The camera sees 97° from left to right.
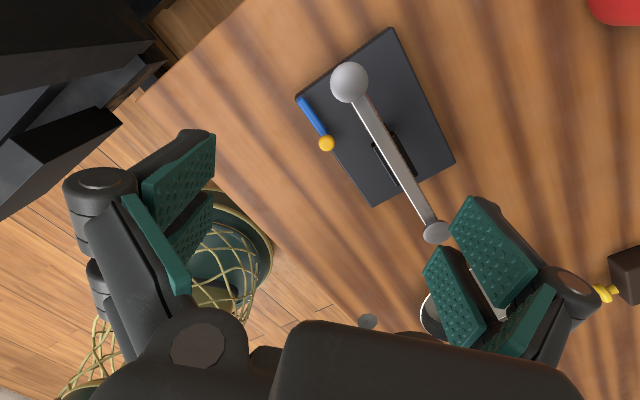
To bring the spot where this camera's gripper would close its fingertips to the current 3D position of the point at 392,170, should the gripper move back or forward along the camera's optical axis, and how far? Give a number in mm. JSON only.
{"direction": "forward", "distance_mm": 98}

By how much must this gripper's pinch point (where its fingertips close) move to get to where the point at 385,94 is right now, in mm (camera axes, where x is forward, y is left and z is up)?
(143, -58, 109)

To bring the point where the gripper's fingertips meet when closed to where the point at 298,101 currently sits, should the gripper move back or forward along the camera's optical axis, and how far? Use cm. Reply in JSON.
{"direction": "forward", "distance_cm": 13.6}

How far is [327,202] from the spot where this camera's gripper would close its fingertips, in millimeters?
231

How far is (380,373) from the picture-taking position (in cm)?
2.5

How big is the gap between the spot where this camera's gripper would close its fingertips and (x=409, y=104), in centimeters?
19.7

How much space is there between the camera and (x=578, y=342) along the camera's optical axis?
0.531 metres

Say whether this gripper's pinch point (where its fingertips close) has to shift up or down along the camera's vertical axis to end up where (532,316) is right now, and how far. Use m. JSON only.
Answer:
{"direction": "down", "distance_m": 0.024}

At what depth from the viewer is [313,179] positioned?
349 mm

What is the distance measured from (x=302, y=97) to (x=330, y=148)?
0.180 ft

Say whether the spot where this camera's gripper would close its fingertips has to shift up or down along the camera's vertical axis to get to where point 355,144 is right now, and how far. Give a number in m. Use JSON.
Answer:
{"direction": "up", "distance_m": 0.065}

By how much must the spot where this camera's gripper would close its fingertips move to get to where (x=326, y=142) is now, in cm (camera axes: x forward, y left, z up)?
(13.8, 0.0, 6.1)

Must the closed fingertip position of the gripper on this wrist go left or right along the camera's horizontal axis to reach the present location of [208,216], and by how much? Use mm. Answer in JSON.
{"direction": "left", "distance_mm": 58}

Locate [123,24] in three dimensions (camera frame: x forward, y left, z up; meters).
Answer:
(0.440, 0.304, 0.272)

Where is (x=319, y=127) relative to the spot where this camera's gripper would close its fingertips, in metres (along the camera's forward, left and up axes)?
(0.149, 0.006, 0.078)

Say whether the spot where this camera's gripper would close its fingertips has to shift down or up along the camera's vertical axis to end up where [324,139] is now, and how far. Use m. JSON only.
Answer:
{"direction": "up", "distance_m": 0.064}

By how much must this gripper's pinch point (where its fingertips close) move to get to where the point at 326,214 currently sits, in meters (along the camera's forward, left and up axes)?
(0.241, -0.003, -0.014)

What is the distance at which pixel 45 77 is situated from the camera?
13.69 inches
